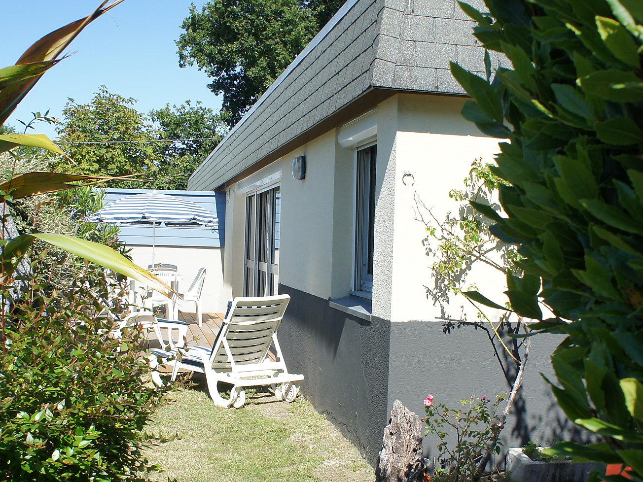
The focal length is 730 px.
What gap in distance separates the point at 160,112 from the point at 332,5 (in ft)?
37.8

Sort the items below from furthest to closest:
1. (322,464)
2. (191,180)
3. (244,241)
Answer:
(191,180) → (244,241) → (322,464)

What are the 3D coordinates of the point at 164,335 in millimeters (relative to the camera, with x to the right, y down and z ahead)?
(-2546, 1545, 11738)

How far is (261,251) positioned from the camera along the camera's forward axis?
1298 cm

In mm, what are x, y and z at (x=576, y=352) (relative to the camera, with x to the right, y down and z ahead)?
(473, 207, 1350)

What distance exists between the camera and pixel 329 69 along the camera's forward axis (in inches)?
277

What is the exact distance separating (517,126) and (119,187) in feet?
89.7

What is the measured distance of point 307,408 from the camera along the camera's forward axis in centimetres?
792

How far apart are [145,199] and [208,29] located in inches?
955

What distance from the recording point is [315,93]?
740 centimetres

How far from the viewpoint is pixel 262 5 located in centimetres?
3853

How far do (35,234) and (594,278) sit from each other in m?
2.08

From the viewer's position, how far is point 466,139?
5.79 metres

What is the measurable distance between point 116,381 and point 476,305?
368cm

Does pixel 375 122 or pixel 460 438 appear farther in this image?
pixel 375 122

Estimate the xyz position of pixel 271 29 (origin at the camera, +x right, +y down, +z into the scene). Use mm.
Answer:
(-2590, -10857, 38446)

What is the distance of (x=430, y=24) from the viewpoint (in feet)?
18.3

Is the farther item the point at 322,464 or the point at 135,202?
the point at 135,202

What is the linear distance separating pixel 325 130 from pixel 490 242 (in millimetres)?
2562

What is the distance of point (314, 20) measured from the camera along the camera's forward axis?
3941cm

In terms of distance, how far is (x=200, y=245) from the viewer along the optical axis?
16.5 metres

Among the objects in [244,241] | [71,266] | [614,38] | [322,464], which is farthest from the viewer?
[244,241]

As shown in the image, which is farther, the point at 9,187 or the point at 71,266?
the point at 71,266
